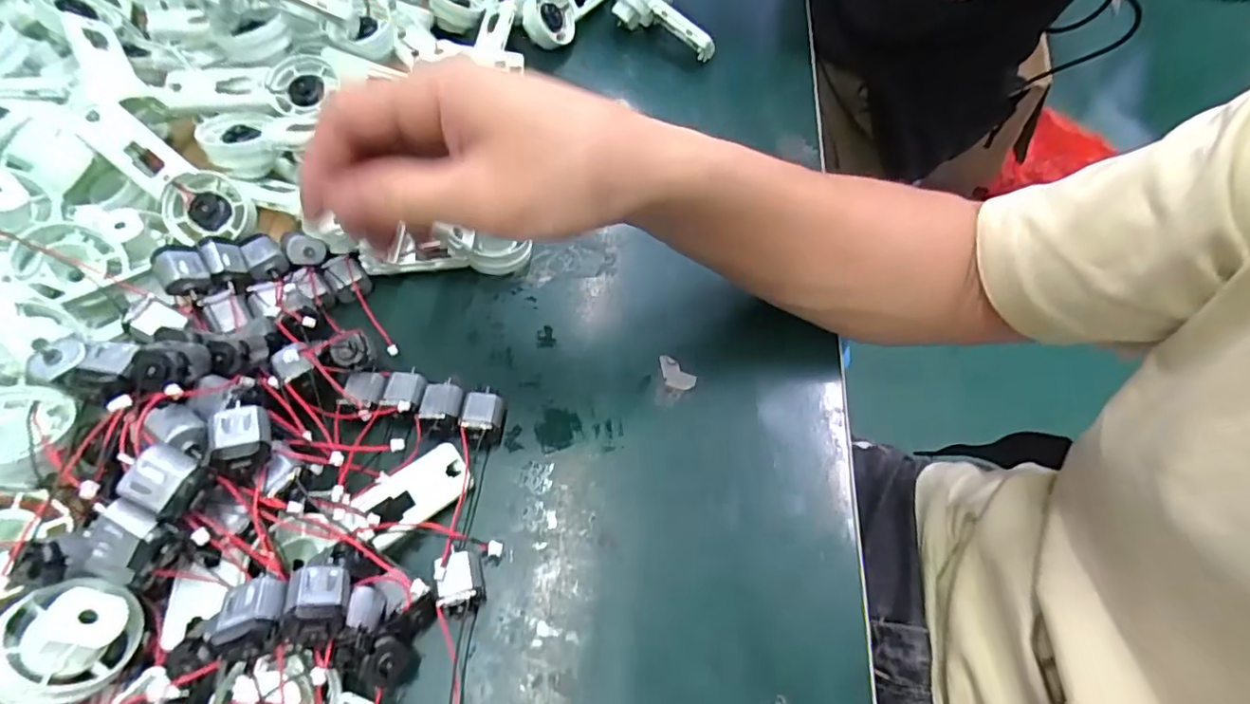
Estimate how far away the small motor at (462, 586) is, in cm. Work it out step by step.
Opposite edges: (460, 549), (460, 613)
Physical size ~ 2.7 cm
Size in pixels = 613 - 549 = 64 px
Focal length ~ 590 px
Distance = focal length * physical size / size in pixels = 590 * 2.7 / 64 = 24.9 cm
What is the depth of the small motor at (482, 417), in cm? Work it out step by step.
Opposite edges: (482, 390), (482, 444)
Physical size ~ 2.6 cm
Size in pixels = 444 - 390 = 54 px
Distance = focal length * physical size / size in pixels = 590 * 2.6 / 54 = 28.4 cm
